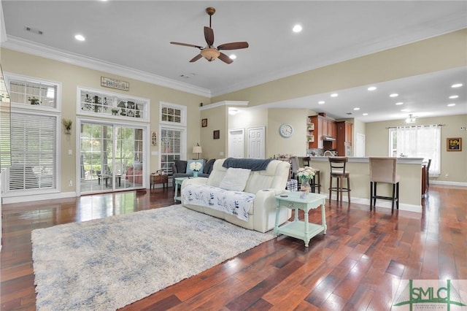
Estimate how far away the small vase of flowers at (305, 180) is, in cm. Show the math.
Endpoints: (306, 166), (306, 192)
Actual size ≈ 35.2 cm
Size in the image = 192 − 166 = 26 px
Focal length ≈ 220 px
Distance = focal length × actual size ÷ size in the image = 220 × 35.2 ÷ 26 = 297.8 cm
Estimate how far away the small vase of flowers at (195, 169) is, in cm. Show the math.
Endpoints: (196, 161), (196, 177)
Actual size ≈ 35.0 cm
Size in the image = 177 − 161 = 16 px
Distance = focal length × actual size ÷ size in the image = 220 × 35.0 ÷ 16 = 481.2 cm
